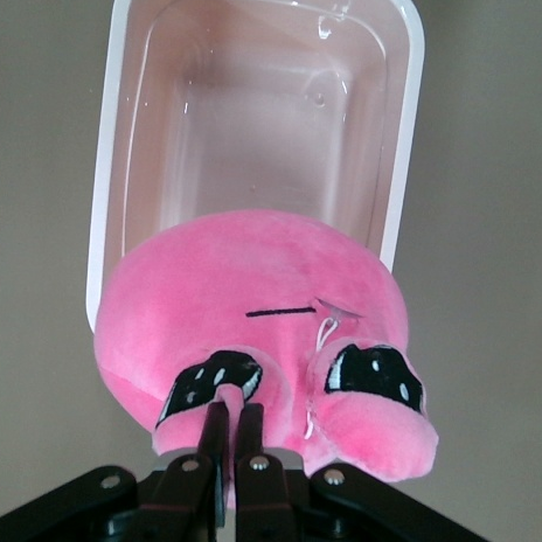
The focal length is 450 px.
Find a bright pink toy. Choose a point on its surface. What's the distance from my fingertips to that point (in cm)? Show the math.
Where the fingertips would meet: pixel (235, 428), depth ~ 16.4 cm
Bright pink toy: pixel (237, 307), depth ~ 21.0 cm
Forward = object depth - fingertip depth = 21.0 - 16.4 = 4.6 cm
Right of the fingertips ~ -0.2 cm
Down from the fingertips ~ -3.9 cm
Straight-line distance = sqrt(forward**2 + right**2 + down**2) = sqrt(4.6**2 + (-0.2)**2 + (-3.9)**2) = 6.0 cm
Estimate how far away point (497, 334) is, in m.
0.51
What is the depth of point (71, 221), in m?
0.49
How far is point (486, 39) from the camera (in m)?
0.47
